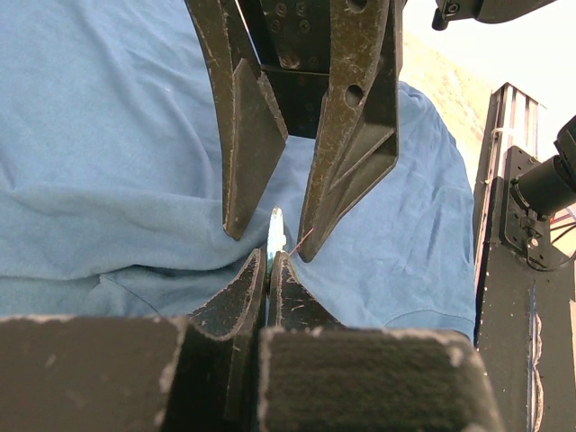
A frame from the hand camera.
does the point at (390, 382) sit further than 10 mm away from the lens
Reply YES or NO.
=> YES.
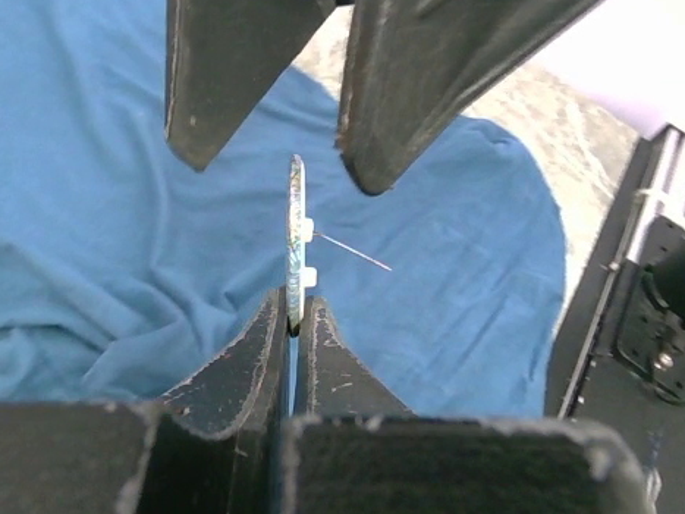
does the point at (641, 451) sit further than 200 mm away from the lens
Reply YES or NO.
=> YES.
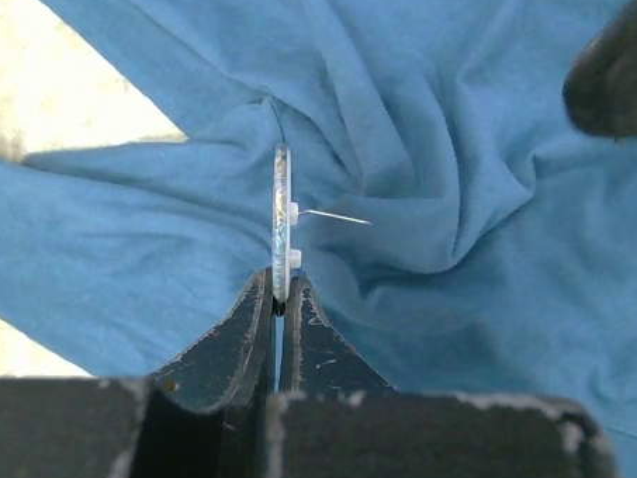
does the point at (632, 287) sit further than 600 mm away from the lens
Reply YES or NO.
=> NO.
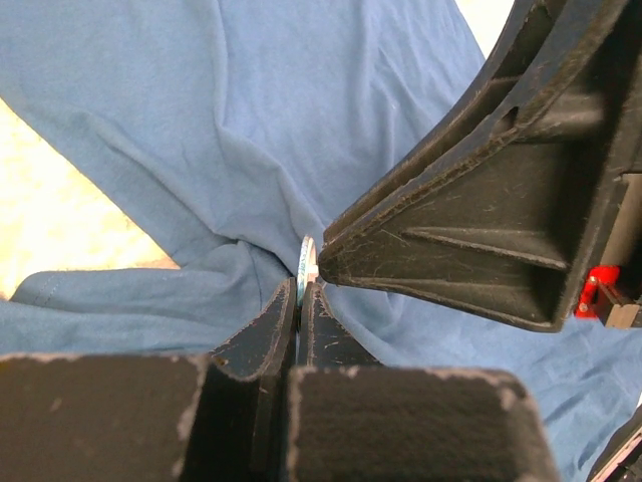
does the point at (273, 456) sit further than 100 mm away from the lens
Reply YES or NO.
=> NO.
